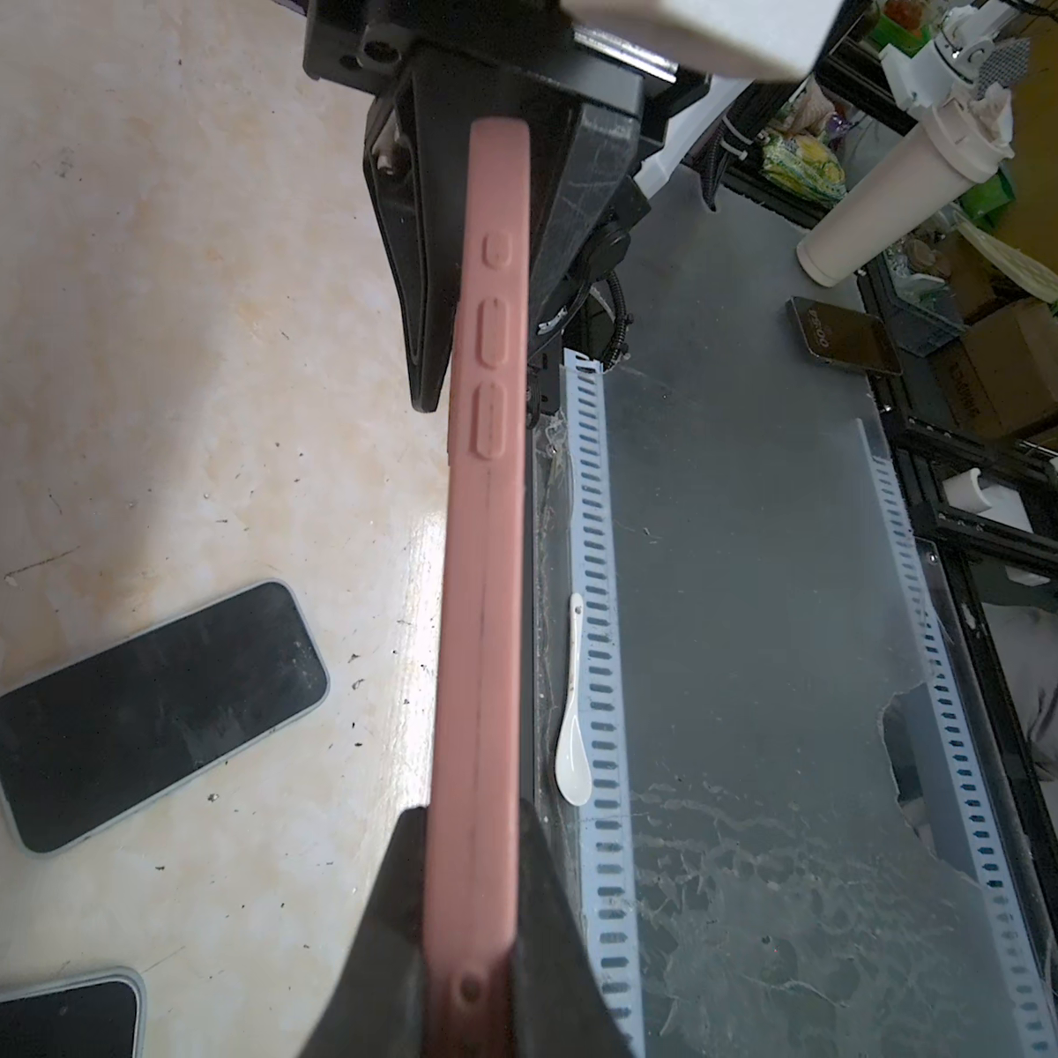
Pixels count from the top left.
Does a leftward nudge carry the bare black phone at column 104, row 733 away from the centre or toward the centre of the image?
Away from the centre

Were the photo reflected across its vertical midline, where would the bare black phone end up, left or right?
Right

